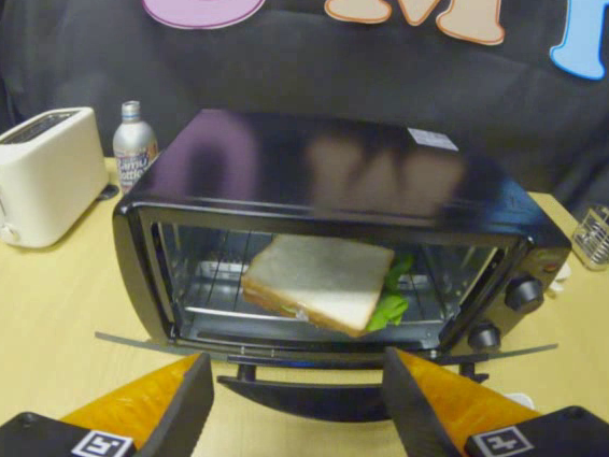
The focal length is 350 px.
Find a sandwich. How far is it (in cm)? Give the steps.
Position in the image: (323, 283)
Edge pixels: (257, 256), (406, 304)
Size in pixels = √((406 − 257)² + (304 − 256)²) = 157 px
Actual size ≈ 12.5 cm
Distance from the camera = focal length × actual size ÷ size in pixels = 350 × 12.5 ÷ 157 = 27.9 cm
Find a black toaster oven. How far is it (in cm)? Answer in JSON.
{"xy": [340, 234], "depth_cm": 20.3}
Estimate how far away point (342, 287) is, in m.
0.260
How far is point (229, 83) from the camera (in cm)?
61.7
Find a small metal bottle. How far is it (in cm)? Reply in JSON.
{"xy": [133, 143], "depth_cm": 41.3}
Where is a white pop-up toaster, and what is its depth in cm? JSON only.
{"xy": [39, 175], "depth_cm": 35.9}
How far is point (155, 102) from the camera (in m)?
0.639
